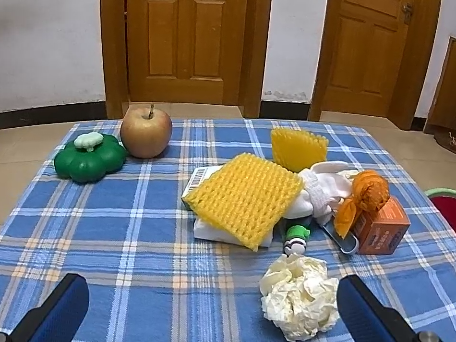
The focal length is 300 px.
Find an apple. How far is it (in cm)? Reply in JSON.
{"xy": [147, 131], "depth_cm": 35.7}
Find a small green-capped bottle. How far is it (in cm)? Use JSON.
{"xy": [296, 238], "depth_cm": 25.8}
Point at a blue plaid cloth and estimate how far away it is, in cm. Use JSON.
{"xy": [132, 239], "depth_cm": 27.0}
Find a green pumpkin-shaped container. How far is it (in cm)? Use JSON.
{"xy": [90, 163], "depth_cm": 33.1}
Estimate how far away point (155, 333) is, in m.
0.195
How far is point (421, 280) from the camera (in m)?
0.235
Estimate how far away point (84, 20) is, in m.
1.383
